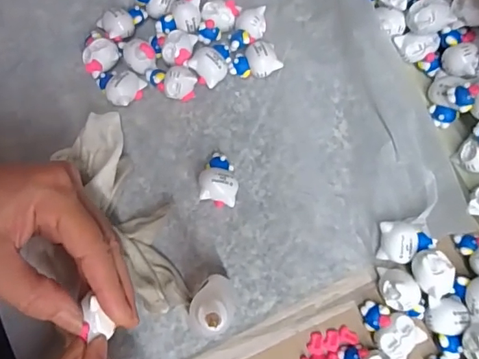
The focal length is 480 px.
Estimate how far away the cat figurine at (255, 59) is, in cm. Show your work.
Opposite edges: (230, 63), (282, 63)
True size ≈ 3.7 cm
Size in pixels = 282 - 230 = 52 px
Depth = focal length × true size / size in pixels = 480 × 3.7 / 52 = 34.2 cm
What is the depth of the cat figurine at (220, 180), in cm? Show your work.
Opposite edges: (218, 153), (218, 207)
True size ≈ 3.5 cm
Size in pixels = 207 - 153 = 54 px
Depth = focal length × true size / size in pixels = 480 × 3.5 / 54 = 31.1 cm
